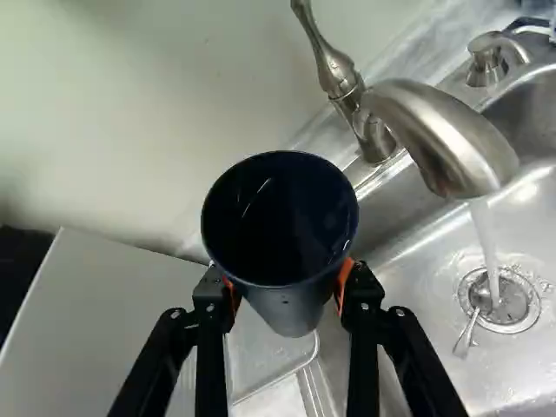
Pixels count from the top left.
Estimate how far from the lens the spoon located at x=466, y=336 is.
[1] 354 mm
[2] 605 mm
1
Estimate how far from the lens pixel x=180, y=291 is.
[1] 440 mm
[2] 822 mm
1
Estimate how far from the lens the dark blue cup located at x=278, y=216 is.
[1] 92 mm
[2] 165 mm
2
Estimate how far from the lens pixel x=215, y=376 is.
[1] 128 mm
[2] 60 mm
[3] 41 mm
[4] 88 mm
4
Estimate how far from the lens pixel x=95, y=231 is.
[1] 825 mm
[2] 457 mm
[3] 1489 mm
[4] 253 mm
2
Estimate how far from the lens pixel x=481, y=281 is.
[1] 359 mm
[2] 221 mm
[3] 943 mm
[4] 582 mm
1
